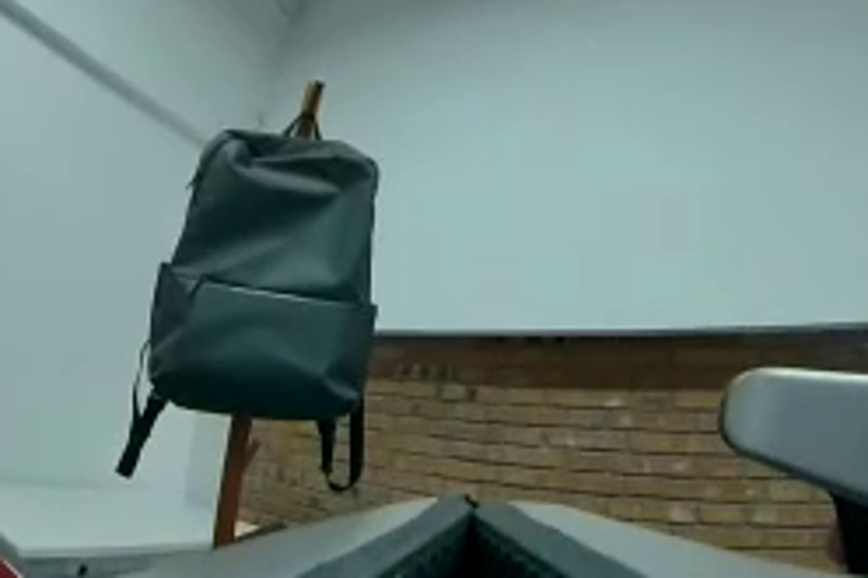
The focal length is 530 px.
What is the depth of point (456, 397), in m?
1.63
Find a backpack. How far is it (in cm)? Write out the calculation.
Location: (267, 271)
Opposite edges: (154, 288), (374, 332)
Size in pixels = √((374 - 154)² + (332 - 288)²) = 224 px
Real size ≈ 31.3 cm
Distance = focal length × real size / size in pixels = 530 × 31.3 / 224 = 74.1 cm
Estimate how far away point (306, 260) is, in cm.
73.0
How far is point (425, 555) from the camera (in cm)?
9.2
